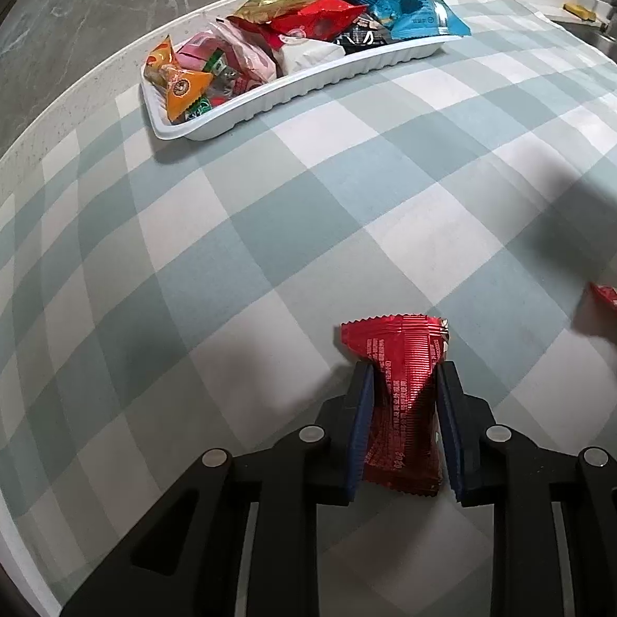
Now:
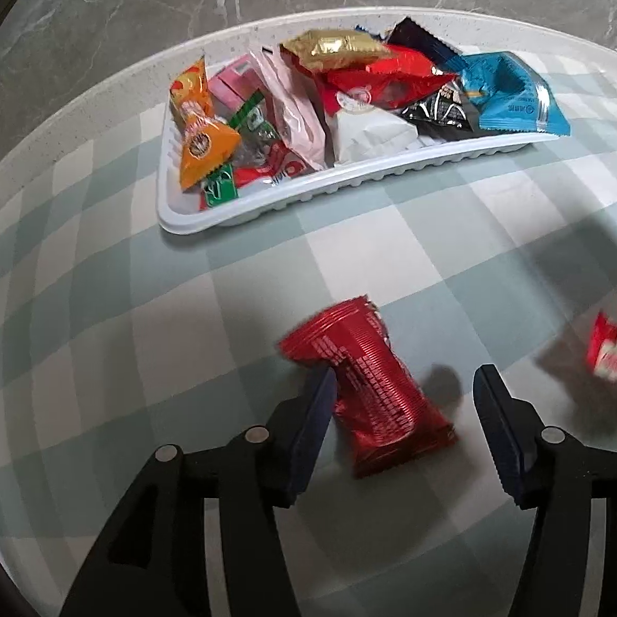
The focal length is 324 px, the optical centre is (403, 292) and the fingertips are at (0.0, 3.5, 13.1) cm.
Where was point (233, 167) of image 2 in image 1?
[208, 98]
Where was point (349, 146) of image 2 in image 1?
[294, 68]
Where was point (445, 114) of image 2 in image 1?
[365, 38]
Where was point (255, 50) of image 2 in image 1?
[211, 20]
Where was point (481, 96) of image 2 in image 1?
[391, 20]
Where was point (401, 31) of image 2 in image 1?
out of view
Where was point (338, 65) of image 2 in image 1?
[277, 13]
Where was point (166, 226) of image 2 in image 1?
[163, 136]
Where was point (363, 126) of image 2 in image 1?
[303, 52]
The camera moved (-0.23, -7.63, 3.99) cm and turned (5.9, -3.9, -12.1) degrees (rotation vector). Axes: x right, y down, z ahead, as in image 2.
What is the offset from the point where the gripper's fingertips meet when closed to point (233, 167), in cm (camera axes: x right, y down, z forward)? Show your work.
In image 1: (208, 98)
Lens distortion: too large to triangulate
Depth ≈ 15.5 cm
Right of the camera ≈ -9.6 cm
Down from the camera ≈ -7.1 cm
Offset = (right, down, depth) − fingertips = (-9.6, -7.1, 15.5) − (0.0, 3.5, 13.1) = (-9.6, -10.6, 2.4) cm
Between the fingers? no
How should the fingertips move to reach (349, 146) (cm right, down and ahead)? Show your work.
In image 1: (294, 68)
Lens distortion: too large to triangulate
Depth ≈ 16.9 cm
Right of the camera ≈ -3.1 cm
Down from the camera ≈ -8.3 cm
Offset = (right, down, depth) − fingertips = (-3.1, -8.3, 16.9) − (0.0, 3.5, 13.1) = (-3.1, -11.8, 3.8) cm
Between the fingers? no
